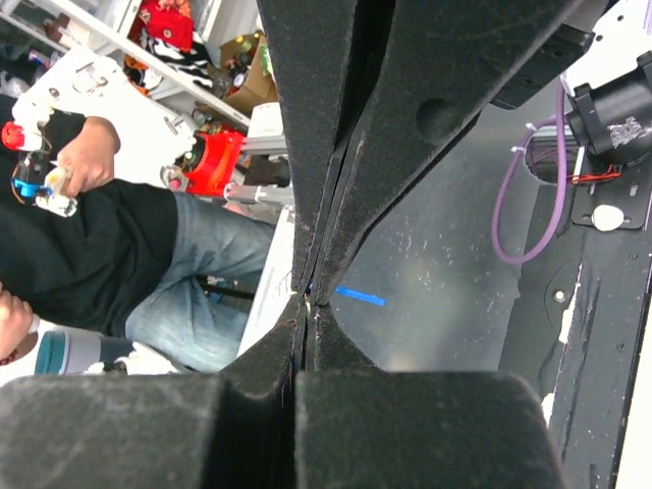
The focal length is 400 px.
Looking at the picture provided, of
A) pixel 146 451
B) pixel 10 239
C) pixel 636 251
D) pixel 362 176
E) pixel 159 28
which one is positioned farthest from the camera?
pixel 159 28

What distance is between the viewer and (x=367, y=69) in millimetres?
72

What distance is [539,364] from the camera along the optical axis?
0.45 m

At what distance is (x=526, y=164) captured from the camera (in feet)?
1.70

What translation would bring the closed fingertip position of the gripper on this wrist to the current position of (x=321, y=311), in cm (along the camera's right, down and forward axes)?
(0.4, 0.0, -2.8)

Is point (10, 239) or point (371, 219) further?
point (10, 239)

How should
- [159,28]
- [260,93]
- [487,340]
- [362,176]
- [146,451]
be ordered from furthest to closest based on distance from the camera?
[260,93]
[159,28]
[487,340]
[362,176]
[146,451]

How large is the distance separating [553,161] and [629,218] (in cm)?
11.0

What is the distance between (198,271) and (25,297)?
37.7cm

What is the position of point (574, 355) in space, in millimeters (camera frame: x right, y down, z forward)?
(266, 118, 430)

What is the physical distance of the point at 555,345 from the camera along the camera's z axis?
0.44 m

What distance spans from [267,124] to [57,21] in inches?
38.96

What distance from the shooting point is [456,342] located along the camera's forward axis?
51.4 cm

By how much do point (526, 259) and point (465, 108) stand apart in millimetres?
475

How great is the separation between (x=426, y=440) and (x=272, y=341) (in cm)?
7.0

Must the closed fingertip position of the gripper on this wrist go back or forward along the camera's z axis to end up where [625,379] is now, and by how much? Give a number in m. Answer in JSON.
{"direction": "forward", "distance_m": 0.248}

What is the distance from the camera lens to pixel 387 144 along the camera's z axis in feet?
0.24

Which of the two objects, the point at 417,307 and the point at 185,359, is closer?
the point at 417,307

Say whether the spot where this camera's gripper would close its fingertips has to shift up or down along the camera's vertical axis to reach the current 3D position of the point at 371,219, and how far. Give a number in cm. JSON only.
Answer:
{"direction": "up", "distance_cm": 2.6}

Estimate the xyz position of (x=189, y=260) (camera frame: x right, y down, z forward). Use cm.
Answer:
(-36.0, 3.5, 103.6)

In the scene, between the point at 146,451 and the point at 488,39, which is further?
the point at 488,39

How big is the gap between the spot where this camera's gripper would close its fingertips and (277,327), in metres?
0.04

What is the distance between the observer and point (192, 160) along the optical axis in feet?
2.95

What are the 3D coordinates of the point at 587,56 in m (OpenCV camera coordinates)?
(0.222, -0.163, 0.339)

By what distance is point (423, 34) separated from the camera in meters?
0.06

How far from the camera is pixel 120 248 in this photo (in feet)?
3.05

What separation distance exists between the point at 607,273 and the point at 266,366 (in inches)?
18.56
